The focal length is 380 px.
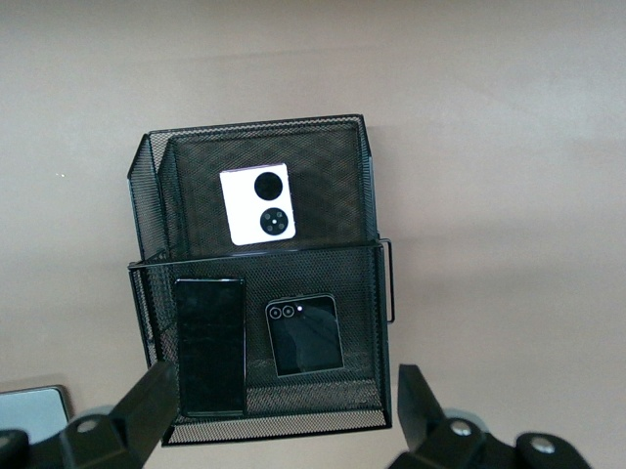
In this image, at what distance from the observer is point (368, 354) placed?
532 mm

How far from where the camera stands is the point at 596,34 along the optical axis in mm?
474

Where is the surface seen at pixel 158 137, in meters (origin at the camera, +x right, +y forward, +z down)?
(-0.180, 0.434, -0.114)

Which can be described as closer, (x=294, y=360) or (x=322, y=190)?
(x=294, y=360)

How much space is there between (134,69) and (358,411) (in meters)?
0.495

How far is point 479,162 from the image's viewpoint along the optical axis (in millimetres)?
499

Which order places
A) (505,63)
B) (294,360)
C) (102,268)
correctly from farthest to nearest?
(102,268)
(505,63)
(294,360)

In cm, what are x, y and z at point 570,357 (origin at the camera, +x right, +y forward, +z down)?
(37.4, 54.9, 17.7)

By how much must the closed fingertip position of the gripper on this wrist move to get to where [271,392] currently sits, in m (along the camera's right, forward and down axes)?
(-0.043, 0.301, 0.133)

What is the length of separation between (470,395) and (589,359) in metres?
0.180

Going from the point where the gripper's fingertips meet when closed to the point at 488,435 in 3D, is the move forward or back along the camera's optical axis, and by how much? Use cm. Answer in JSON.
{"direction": "back", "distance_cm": 5.8}

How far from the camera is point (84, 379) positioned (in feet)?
1.793

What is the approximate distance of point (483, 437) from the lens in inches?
4.02

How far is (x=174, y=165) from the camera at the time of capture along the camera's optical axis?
0.485 meters

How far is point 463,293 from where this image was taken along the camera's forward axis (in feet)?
1.738

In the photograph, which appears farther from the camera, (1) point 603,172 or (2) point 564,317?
(2) point 564,317

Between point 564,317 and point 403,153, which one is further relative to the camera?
point 564,317

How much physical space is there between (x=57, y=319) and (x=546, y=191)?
2.298ft

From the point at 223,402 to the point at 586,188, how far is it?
1.754ft

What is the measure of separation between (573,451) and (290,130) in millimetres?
447

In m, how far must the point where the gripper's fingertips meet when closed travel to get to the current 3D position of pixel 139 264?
0.268

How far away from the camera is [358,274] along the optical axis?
519 mm

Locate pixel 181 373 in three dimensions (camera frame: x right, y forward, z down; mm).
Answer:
(-142, 398, 146)

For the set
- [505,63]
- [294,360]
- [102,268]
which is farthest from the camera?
[102,268]

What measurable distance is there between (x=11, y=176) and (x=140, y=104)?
0.657ft

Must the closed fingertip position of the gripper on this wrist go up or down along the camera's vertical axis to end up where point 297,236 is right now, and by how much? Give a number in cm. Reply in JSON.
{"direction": "up", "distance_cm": 5.9}

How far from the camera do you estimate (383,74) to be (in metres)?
0.479
